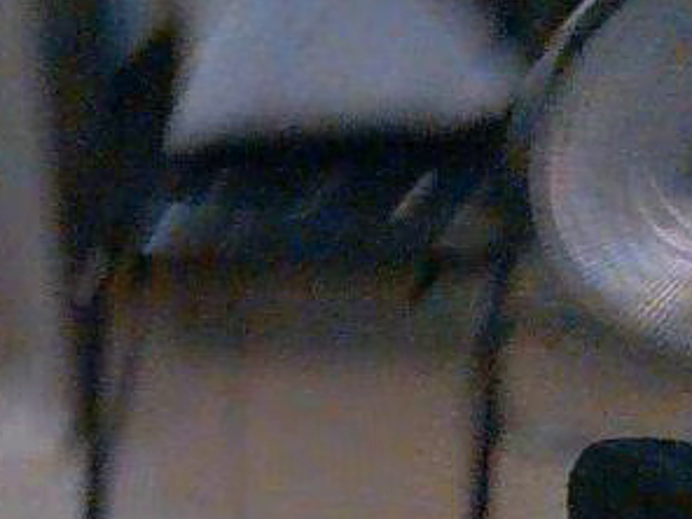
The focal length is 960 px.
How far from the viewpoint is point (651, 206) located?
36.35 inches

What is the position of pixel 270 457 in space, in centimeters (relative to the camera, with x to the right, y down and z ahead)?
(-7.4, 19.3, 91.6)

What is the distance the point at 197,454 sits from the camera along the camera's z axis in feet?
2.98

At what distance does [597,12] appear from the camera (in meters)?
0.87

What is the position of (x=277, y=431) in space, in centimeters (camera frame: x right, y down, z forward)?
(-6.9, 17.2, 94.2)

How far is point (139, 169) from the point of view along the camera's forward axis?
0.80 metres

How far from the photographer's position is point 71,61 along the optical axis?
31.97 inches

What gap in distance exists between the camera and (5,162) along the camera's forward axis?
83.8 centimetres

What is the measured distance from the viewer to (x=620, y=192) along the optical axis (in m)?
0.92

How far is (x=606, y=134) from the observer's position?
90.2 centimetres

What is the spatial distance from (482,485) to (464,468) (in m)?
0.03

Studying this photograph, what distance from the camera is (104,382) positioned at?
0.96 m

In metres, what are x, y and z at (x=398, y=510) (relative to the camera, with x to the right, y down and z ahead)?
(0.049, 0.235, 0.886)
